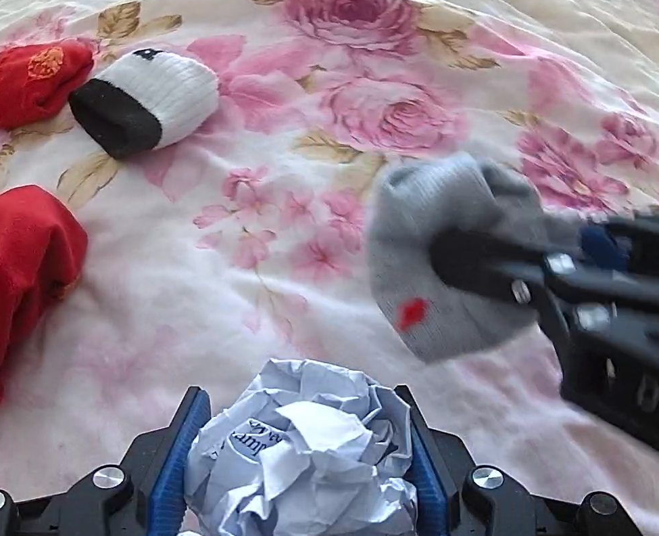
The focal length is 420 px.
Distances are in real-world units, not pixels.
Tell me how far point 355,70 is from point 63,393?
249 mm

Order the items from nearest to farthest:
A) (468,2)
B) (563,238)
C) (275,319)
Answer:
(563,238) < (275,319) < (468,2)

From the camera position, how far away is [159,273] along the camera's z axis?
17.0cm

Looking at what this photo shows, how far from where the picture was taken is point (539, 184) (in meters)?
0.225

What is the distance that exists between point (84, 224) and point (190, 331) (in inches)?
3.21

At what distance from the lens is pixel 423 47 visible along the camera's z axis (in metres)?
0.266

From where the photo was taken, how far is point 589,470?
0.475ft

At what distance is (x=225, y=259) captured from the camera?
6.95 inches

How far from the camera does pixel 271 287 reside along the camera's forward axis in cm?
17.2

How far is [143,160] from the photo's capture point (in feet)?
0.650

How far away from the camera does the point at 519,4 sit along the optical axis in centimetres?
37.8

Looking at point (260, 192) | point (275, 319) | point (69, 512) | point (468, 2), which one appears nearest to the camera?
point (69, 512)

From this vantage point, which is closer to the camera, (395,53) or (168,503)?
(168,503)

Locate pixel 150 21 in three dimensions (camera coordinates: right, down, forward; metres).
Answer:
(-0.135, -0.197, 0.265)

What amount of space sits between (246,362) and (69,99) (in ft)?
0.630

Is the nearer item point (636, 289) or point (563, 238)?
point (636, 289)

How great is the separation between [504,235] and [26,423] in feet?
0.630

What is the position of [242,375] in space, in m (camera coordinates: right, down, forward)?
(-0.033, 0.041, 0.152)

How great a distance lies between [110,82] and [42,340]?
0.483 ft

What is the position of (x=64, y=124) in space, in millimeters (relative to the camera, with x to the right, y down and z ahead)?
(-159, -91, 207)

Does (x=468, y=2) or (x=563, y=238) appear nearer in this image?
(x=563, y=238)

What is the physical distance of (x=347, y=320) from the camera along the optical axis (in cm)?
16.9

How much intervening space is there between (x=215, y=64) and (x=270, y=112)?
62 millimetres
